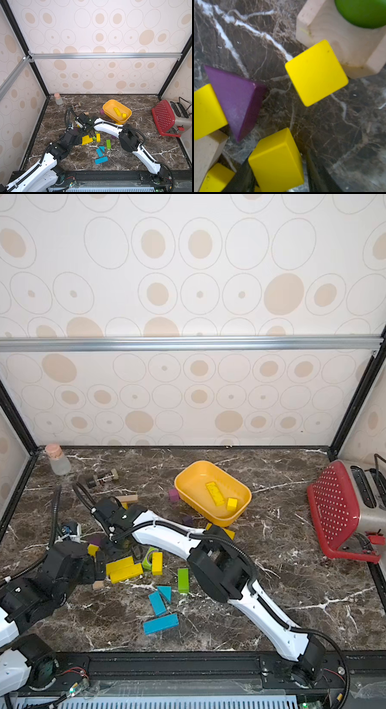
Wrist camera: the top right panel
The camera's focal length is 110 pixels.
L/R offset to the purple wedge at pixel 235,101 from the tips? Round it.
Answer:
left 3 cm
